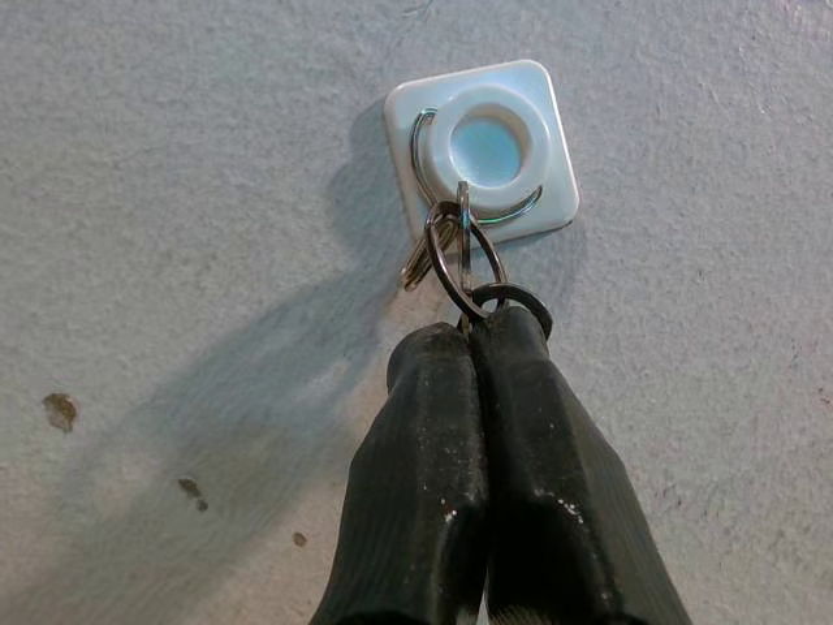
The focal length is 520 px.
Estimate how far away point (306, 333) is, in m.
0.14
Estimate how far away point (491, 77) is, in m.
0.13
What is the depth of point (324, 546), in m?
0.14
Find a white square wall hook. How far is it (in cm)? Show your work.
Pixel: (490, 133)
Edges: (460, 72), (500, 239)
Apparent span = sqrt((500 - 460)^2 + (239 - 72)^2) = 172 px
True span ≈ 4.4 cm
Depth = focal length * true span / apparent span = 520 * 4.4 / 172 = 13.3 cm
